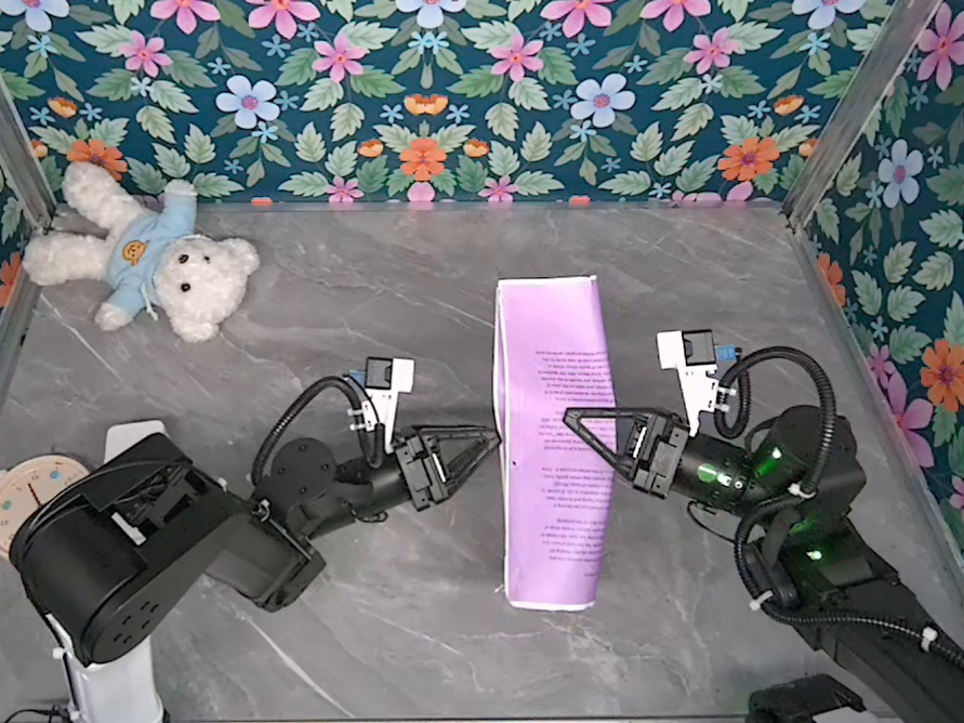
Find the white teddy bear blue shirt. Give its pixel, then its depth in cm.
(148, 255), 105.3 cm
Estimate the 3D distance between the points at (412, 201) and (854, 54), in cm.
63.9
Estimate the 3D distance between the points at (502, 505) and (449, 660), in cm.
21.8
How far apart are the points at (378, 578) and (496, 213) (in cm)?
58.9
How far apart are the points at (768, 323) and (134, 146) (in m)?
0.94
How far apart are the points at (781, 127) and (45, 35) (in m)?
1.03
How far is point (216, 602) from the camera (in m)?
0.86
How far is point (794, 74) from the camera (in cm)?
108.0
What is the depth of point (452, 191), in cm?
124.5
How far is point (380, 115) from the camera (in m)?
1.14
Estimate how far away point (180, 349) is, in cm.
105.7
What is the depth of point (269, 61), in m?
1.07
